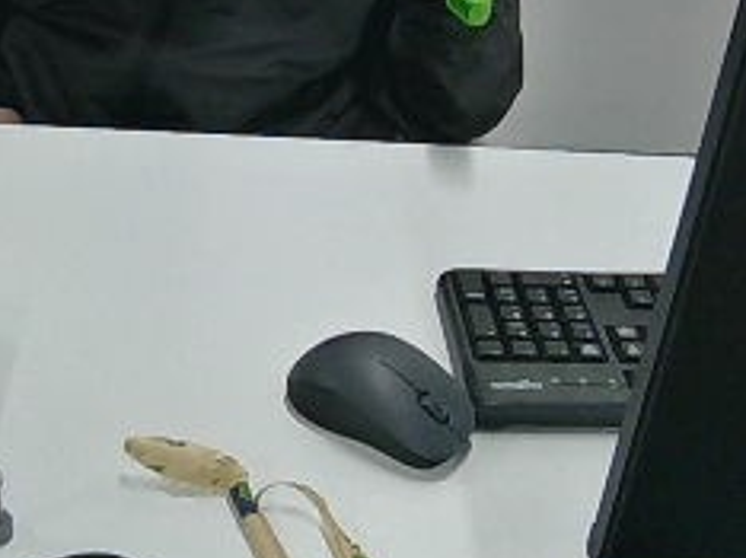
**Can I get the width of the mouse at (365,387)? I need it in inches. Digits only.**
2.4

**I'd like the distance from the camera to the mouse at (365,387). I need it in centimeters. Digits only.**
78.6

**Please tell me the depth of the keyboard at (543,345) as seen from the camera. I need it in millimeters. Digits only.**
841

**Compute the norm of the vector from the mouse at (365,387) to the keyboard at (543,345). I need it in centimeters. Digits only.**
12.1

